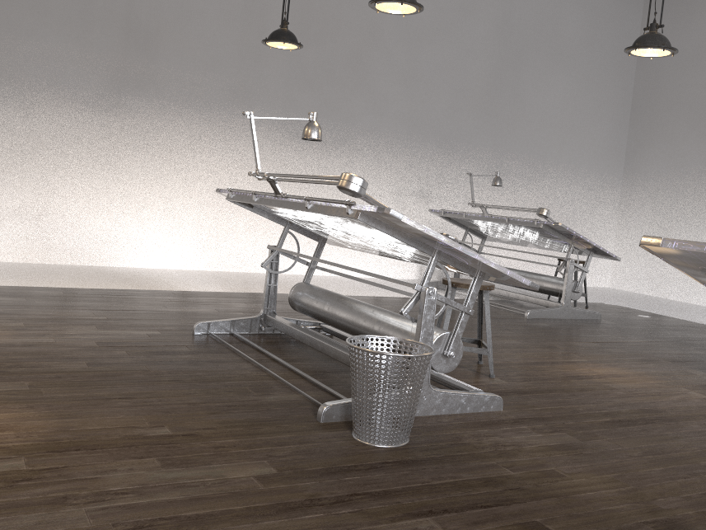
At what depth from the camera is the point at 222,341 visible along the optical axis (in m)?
4.34

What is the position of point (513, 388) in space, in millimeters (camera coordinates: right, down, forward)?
(870, 668, 3997)

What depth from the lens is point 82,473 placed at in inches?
89.7

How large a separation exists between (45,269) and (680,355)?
217 inches

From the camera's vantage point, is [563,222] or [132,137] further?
[563,222]

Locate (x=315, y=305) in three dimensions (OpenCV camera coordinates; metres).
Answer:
(-0.22, 0.24, 4.39)

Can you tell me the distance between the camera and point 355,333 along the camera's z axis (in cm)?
401

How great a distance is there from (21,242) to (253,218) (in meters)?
2.40

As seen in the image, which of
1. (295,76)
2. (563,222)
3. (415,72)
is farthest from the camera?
(563,222)

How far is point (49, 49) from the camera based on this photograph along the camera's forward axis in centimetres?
690

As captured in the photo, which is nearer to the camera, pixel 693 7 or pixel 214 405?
pixel 214 405

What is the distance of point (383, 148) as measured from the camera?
8879 mm

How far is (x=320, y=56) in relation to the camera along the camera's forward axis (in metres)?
8.31

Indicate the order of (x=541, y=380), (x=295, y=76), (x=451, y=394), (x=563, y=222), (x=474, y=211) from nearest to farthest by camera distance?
(x=451, y=394), (x=541, y=380), (x=295, y=76), (x=474, y=211), (x=563, y=222)

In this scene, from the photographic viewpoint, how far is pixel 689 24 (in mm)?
10117

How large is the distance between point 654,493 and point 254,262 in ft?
19.9

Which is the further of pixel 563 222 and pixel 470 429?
pixel 563 222

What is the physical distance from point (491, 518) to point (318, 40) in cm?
692

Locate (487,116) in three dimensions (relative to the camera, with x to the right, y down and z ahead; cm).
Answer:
(177, -196, 960)

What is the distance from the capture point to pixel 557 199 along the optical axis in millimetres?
10406

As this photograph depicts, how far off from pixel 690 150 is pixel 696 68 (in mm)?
1122

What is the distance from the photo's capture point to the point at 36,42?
6.83 meters

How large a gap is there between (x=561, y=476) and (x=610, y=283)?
9.00 m
